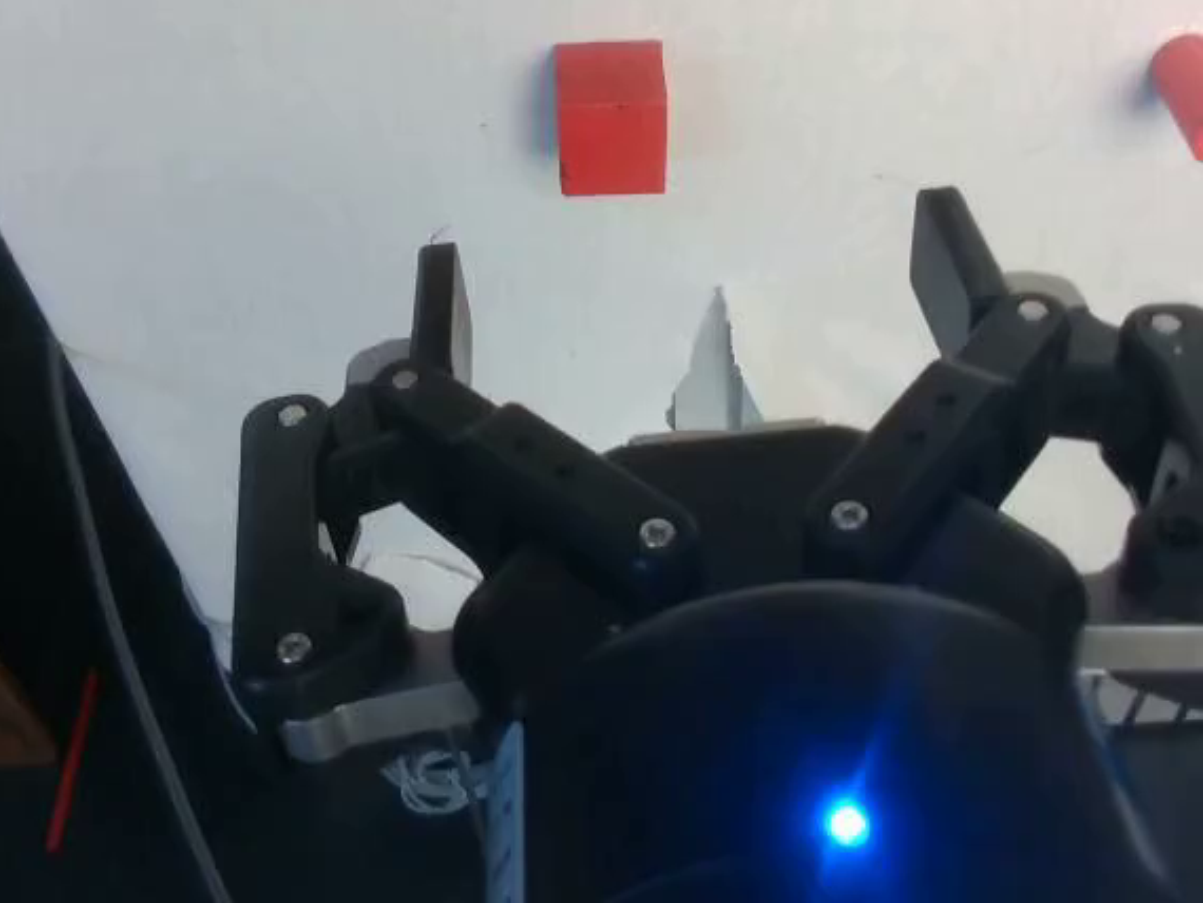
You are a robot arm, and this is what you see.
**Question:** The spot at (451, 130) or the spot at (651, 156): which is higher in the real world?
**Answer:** the spot at (651, 156)

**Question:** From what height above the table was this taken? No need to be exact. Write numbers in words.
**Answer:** fifty-two centimetres

